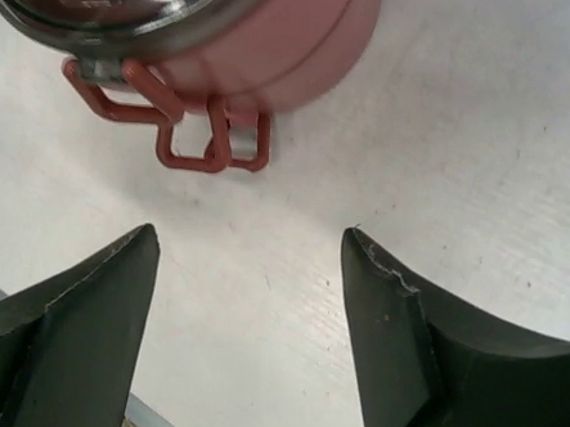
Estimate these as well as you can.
Operator: Can you tell me whether the spot at <525, 323> or the spot at <101, 136> is closer to the camera?
Robot: spot at <525, 323>
Operator: Camera-to-spot at <409, 261> range? [millimetres] A rough figure will do. Just the number.
Robot: 282
Operator: In the actual world, the spot at <526, 49> is how far from the spot at <409, 261>? [millimetres] A rough figure will do. Just the number.
Robot: 128
